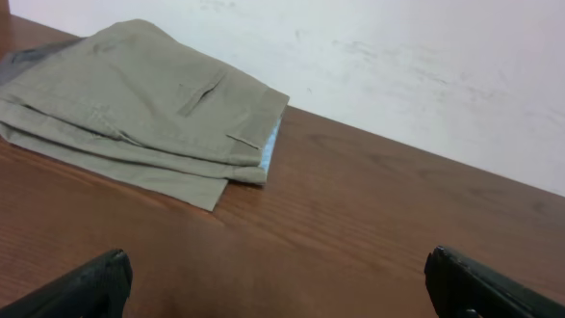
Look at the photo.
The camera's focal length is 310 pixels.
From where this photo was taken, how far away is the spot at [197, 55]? ~48.5cm
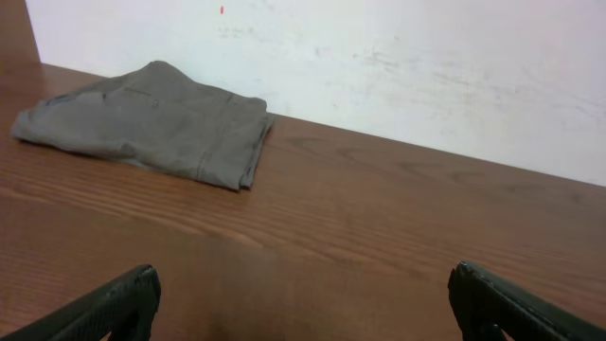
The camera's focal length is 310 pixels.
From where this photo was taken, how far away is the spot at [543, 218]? ~47.9cm
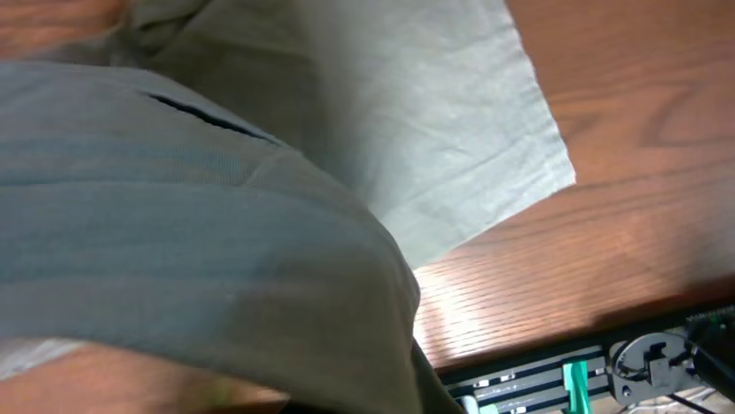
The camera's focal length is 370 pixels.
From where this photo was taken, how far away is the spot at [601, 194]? ~33.6cm
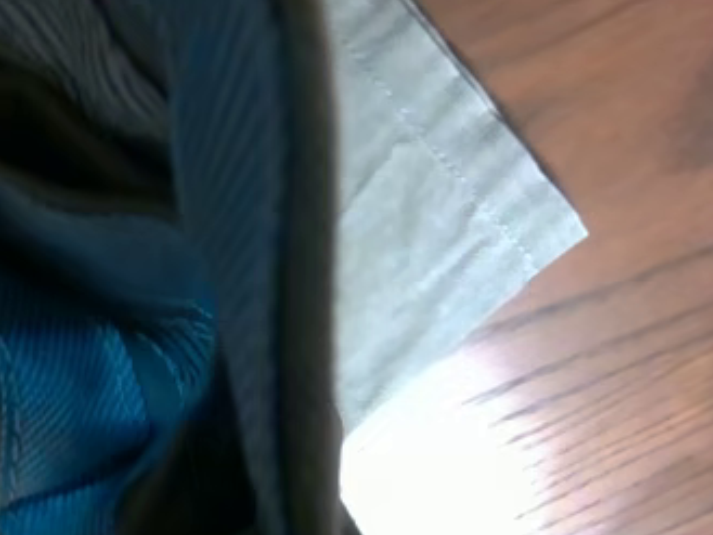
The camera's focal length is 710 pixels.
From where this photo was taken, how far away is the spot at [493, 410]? ~23.5cm
